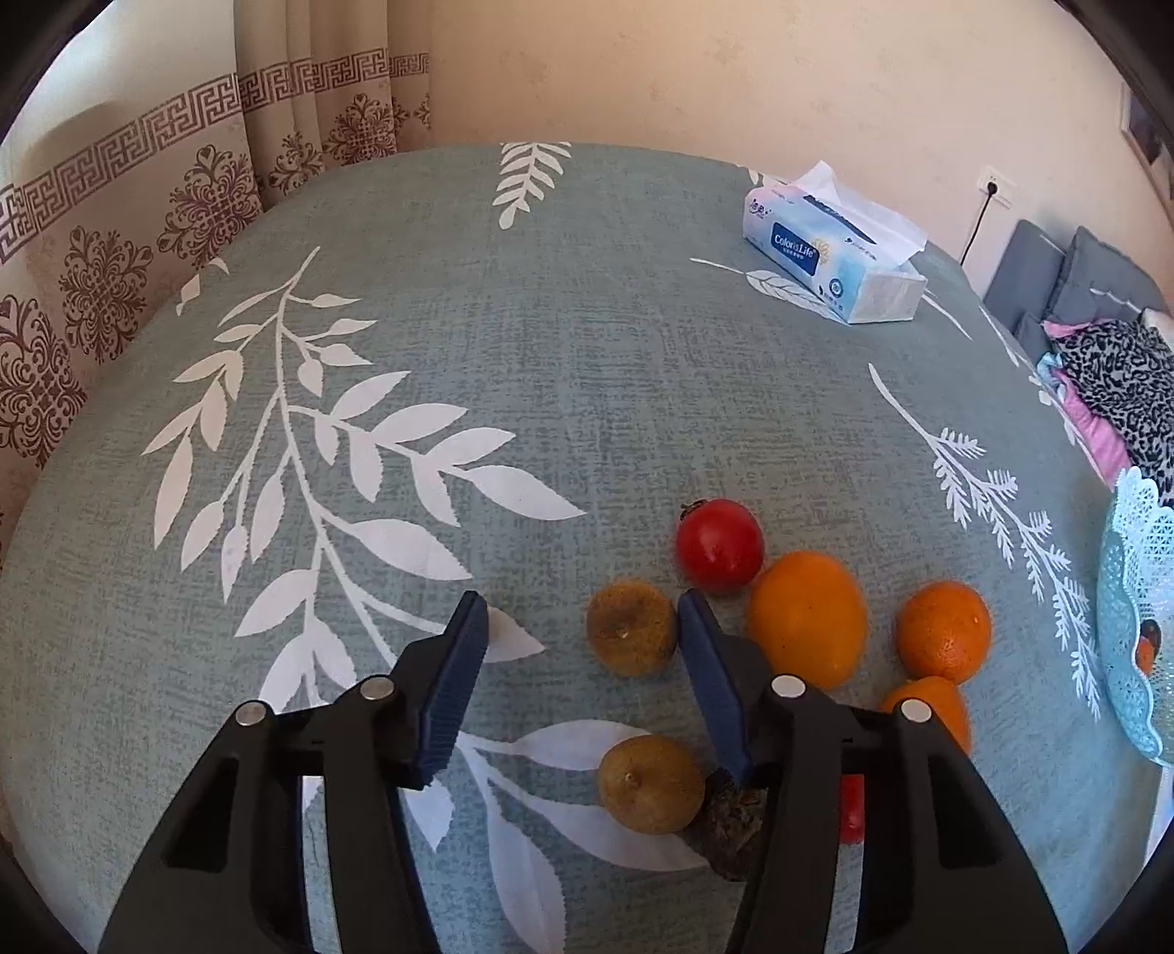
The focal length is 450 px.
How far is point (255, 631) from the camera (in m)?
0.115
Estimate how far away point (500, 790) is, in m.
0.100
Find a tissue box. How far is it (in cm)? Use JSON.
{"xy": [821, 249], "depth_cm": 23.2}
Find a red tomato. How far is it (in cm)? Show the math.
Location: (719, 538)
Opposite edges: (714, 499), (725, 592)
Apparent size = √((725 - 714)² + (592 - 499)²) = 94 px
Real size ≈ 2.8 cm
Depth = focal length × real size / apparent size = 450 × 2.8 / 94 = 13.4 cm
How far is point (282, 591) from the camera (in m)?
0.125
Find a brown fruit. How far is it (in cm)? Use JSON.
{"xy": [650, 780], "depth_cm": 8.8}
